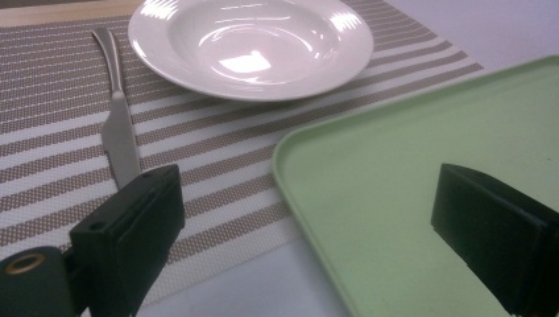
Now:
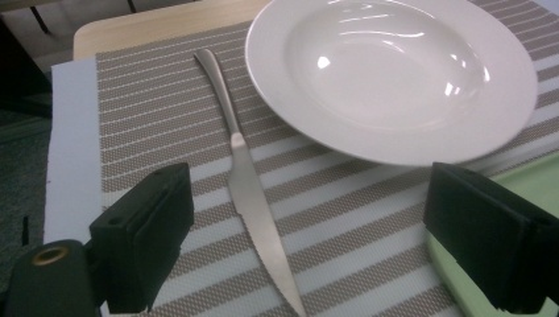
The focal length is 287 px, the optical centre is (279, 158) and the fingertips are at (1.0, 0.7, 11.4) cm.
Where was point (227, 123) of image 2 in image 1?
[112, 85]
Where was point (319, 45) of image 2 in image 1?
[205, 28]
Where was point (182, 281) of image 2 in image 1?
[34, 208]
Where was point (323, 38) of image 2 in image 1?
[208, 23]
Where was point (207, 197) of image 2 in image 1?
[79, 141]
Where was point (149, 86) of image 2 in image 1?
[41, 56]
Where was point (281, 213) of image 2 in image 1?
[148, 152]
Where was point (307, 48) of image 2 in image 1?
[194, 30]
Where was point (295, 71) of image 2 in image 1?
[180, 46]
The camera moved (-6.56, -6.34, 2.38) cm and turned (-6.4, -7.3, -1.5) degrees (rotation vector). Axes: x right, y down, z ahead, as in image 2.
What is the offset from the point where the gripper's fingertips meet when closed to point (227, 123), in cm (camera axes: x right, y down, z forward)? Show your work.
Match in image 1: (112, 85)
Lens distortion: small
Corrected for the turn = (112, 85) rotated by (6.4, 7.3, 1.5) degrees = (155, 52)
Shift in x = 155 - 227 = -72 px
Pixels from centre = 155 - 279 = -124 px
Depth = (focal length · move right - pixels from centre · move ahead) / shift = (287 · (-6.56) - (-124) · 2.38) / (-72) = (-1882.72 - (-295.12)) / (-72) = -1587.6 / (-72) = 22.0 cm
Right of the camera = (x - centre x) · depth / focal length = (227 - 279) · 22.0 / 287 = -4.0 cm
Down from the camera = (y - centre y) · depth / focal length = (123 - 158) · 22.0 / 287 = -2.7 cm
From the fingertips = (right, down, depth) - fingertips = (-4.0, -2.7, 22.0) - (1.0, 0.7, 11.4) = (-5.0, -3.4, 10.6) cm
Is that point where the fingertips would close? no
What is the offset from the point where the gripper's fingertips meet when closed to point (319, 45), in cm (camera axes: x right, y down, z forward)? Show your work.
Match in image 1: (205, 28)
Lens distortion: small
Corrected for the turn = (205, 28) rotated by (6.4, 7.3, 1.5) degrees = (244, -11)
Shift in x = 244 - 319 = -75 px
Pixels from centre = 244 - 279 = -35 px
Depth = (focal length · move right - pixels from centre · move ahead) / shift = (287 · (-6.56) - (-35) · 2.38) / (-75) = (-1882.72 - (-83.3)) / (-75) = -1799.42 / (-75) = 24.0 cm
Right of the camera = (x - centre x) · depth / focal length = (319 - 279) · 24.0 / 287 = 3.3 cm
Down from the camera = (y - centre y) · depth / focal length = (45 - 158) · 24.0 / 287 = -9.4 cm
From the fingertips = (right, down, depth) - fingertips = (3.3, -9.4, 24.0) - (1.0, 0.7, 11.4) = (2.3, -10.1, 12.6) cm
Is that point where the fingertips would close? no
